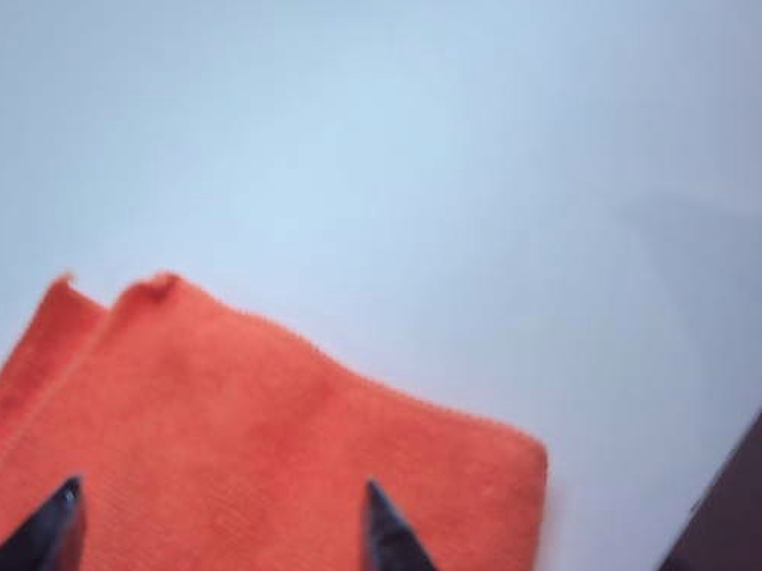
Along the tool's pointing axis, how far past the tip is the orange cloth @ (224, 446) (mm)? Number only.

93

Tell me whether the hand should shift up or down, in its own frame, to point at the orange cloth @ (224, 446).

down

